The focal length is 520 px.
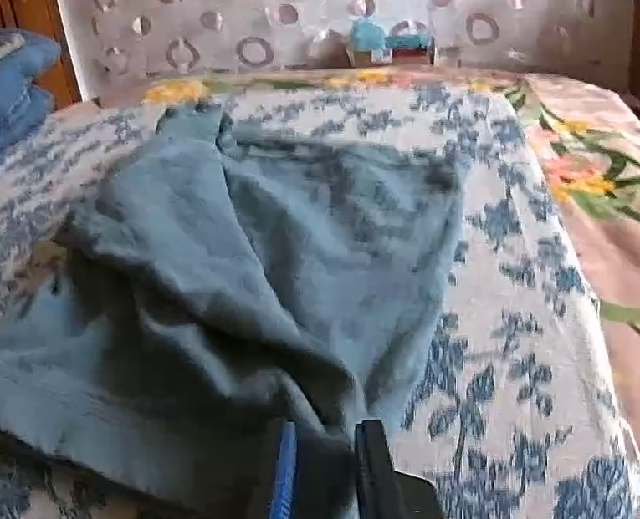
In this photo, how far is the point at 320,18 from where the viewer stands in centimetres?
196.3

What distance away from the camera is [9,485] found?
0.170 meters

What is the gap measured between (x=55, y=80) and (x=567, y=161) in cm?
211.2

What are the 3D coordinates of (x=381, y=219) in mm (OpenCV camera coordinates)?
(32, -21, 273)

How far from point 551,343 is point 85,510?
0.195 meters

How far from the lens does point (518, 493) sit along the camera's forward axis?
0.504 feet

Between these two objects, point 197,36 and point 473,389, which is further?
point 197,36

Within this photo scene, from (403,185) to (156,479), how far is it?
21.3 cm

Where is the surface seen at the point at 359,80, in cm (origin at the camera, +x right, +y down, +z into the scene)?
(10.1, -46.8, 132.4)

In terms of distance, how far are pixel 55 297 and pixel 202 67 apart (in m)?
2.115

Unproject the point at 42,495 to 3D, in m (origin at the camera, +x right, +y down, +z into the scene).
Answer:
(-0.107, 0.087, 0.167)

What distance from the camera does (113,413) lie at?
0.178 m

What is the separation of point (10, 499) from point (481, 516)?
17.5cm

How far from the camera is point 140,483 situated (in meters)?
0.156

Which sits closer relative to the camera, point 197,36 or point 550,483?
point 550,483

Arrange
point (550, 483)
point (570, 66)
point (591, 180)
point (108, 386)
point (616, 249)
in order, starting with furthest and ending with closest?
point (570, 66)
point (591, 180)
point (616, 249)
point (108, 386)
point (550, 483)

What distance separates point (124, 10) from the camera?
2.013 metres

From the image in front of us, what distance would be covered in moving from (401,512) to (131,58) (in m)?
2.421

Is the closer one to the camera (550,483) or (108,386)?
(550,483)

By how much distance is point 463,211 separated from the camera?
11.19 inches

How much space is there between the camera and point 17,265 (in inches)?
11.94

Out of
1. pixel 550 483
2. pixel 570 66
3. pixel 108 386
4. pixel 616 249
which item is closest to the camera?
pixel 550 483

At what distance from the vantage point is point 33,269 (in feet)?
0.972
